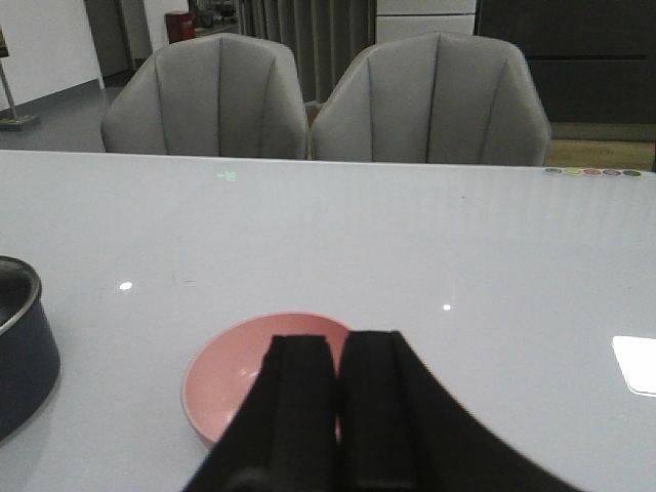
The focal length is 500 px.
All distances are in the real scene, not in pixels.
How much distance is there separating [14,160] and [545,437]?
3.300 ft

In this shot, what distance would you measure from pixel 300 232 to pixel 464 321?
0.258m

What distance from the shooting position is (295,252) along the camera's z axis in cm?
62.1

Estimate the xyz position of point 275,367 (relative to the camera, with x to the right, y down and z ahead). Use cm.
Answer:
(-1.0, 2.6, 9.7)

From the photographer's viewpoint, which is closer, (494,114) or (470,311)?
(470,311)

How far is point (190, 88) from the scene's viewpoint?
1197mm

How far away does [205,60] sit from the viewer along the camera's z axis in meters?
1.193

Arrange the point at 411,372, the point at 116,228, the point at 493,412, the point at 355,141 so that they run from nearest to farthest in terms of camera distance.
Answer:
1. the point at 411,372
2. the point at 493,412
3. the point at 116,228
4. the point at 355,141

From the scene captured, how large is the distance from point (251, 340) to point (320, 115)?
2.490 ft

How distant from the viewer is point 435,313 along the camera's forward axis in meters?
0.504

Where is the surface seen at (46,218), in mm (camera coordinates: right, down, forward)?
(-403, -22, 736)

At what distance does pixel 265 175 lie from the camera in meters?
0.847

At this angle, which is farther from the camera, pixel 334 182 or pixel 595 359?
pixel 334 182

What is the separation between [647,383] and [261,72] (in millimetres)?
966

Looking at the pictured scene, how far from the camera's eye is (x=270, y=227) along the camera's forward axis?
685mm

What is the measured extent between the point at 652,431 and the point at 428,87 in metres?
0.864

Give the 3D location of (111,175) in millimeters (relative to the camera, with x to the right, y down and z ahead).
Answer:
(-370, -101, 879)

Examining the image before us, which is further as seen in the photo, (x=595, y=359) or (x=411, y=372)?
(x=595, y=359)

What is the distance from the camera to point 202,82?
47.18 inches

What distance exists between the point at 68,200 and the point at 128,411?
49.4 cm

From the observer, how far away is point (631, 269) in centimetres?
55.9

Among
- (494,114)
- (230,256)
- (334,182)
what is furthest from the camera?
(494,114)

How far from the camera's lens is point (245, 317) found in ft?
1.682
